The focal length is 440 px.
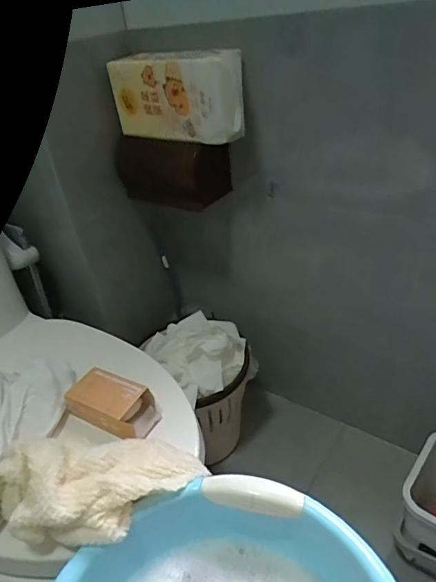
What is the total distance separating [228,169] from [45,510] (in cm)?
63.5

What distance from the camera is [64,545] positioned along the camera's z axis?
469 mm

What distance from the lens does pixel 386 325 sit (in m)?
0.901

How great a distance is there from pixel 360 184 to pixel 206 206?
0.421m

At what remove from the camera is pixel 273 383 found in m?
1.163

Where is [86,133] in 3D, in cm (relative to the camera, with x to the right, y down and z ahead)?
(-24.6, -29.5, 82.4)

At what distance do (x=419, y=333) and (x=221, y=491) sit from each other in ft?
1.787

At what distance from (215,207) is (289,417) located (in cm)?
54.2

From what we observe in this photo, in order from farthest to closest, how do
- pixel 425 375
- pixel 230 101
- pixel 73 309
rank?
pixel 73 309 > pixel 425 375 > pixel 230 101

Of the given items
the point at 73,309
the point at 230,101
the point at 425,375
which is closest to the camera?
the point at 230,101

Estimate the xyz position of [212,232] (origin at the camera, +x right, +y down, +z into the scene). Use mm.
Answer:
(-13, -125, 944)

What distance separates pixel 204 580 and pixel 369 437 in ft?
2.174

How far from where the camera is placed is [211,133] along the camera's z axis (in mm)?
735

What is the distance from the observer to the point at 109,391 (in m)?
0.603

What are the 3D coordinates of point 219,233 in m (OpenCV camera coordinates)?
(0.002, -0.122, 0.942)

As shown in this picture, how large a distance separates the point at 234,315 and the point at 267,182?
371 millimetres

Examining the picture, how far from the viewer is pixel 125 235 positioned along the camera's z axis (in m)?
0.957

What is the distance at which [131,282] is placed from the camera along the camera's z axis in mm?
982

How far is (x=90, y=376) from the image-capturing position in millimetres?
626

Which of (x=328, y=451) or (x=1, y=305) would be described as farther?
(x=328, y=451)

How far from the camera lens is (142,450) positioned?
1.724 ft

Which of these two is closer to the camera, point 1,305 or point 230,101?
point 230,101

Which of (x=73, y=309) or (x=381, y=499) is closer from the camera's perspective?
(x=381, y=499)
